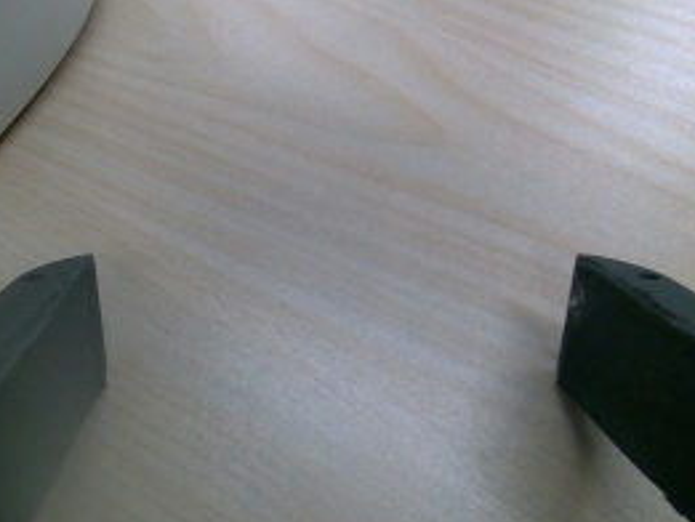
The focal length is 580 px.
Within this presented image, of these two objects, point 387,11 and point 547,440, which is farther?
point 387,11

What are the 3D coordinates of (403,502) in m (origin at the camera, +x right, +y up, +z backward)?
(0.010, -0.045, -0.110)

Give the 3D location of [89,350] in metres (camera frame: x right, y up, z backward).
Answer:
(-0.042, -0.014, -0.089)

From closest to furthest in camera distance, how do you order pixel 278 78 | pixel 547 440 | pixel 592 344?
1. pixel 592 344
2. pixel 547 440
3. pixel 278 78

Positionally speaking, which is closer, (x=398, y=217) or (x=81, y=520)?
(x=81, y=520)

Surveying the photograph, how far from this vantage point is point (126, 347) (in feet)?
0.391

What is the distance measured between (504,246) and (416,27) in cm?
6.9

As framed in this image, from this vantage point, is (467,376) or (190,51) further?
(190,51)

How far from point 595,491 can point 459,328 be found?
38mm

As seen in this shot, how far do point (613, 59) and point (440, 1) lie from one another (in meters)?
0.049

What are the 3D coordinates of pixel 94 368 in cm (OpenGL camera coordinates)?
(-4.2, -1.8, -9.2)

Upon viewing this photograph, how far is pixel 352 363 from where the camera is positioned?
12.1cm

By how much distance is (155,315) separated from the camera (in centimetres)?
12.3

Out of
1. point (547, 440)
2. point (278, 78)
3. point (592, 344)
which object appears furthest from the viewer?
point (278, 78)

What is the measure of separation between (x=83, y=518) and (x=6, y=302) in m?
0.052

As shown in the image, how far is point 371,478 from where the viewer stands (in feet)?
0.366

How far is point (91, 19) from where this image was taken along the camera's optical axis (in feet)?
0.524

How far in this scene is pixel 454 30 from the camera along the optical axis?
0.162m

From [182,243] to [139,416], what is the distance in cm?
4.0

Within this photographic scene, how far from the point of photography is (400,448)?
4.50 inches

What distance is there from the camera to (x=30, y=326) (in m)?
0.071

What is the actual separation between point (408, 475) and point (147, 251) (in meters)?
0.073

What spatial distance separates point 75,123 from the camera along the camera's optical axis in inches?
5.63
